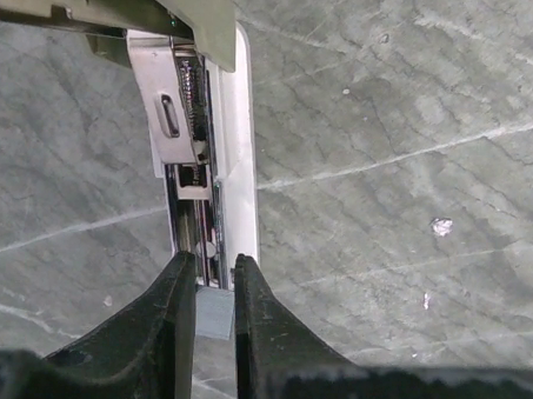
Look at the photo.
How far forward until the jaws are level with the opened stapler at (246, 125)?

3.7 cm

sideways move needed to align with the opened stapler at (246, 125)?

right 0.8 cm

